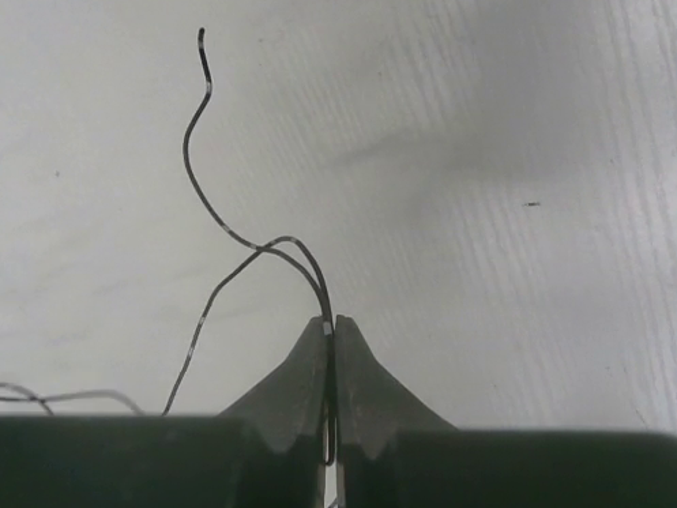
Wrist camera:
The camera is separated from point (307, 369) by 3.9 inches.
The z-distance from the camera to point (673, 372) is 7.6 inches.
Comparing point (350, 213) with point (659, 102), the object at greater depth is point (350, 213).
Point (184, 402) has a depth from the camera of 11.7 inches.
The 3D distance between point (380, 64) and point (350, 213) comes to 2.2 inches.
